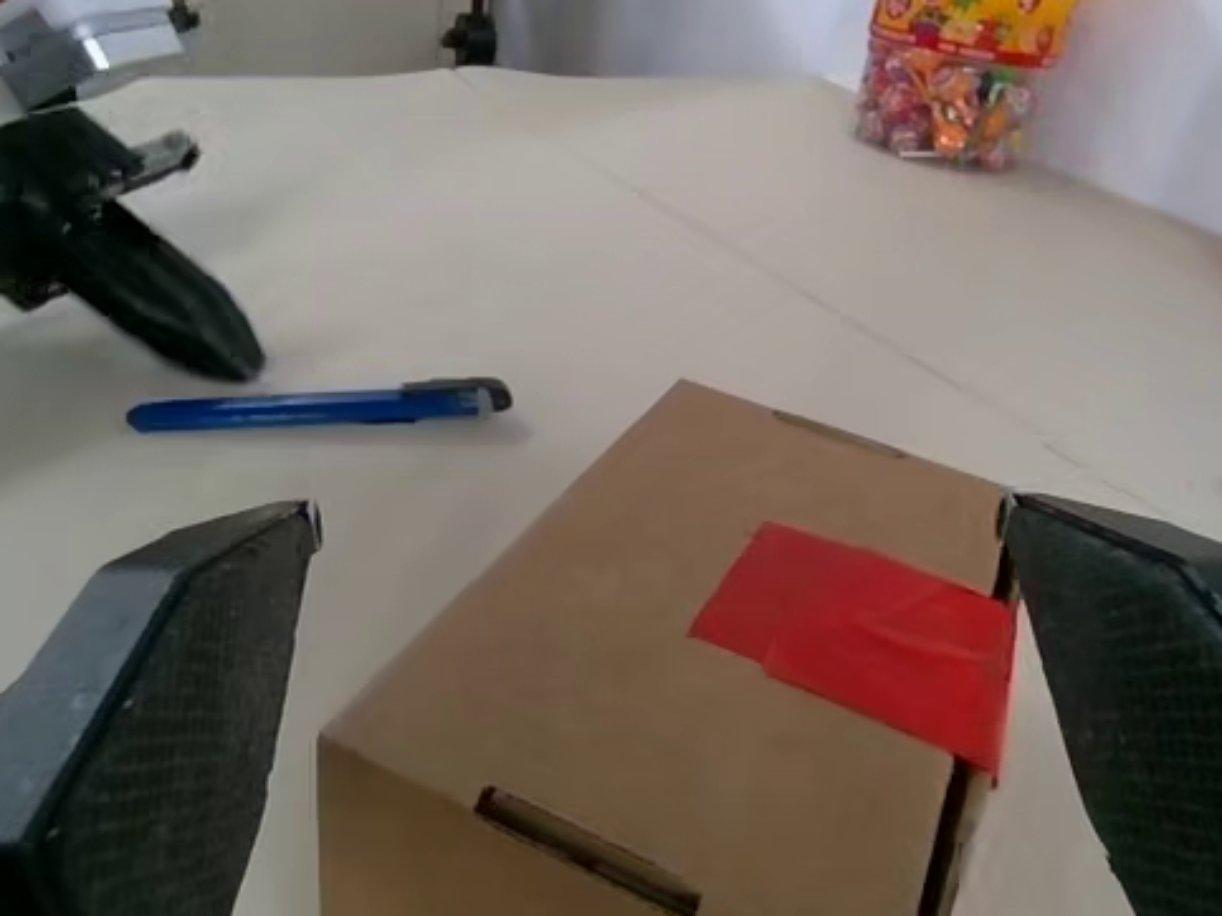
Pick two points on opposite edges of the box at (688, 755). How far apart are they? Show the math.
Physical size ≈ 9.9 cm
Edge pixels: (391, 665), (967, 840)
Size in pixels = sqrt((967 - 391)^2 + (840 - 665)^2) = 602 px
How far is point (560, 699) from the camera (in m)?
0.173
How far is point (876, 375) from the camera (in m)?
0.457
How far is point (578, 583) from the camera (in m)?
0.205
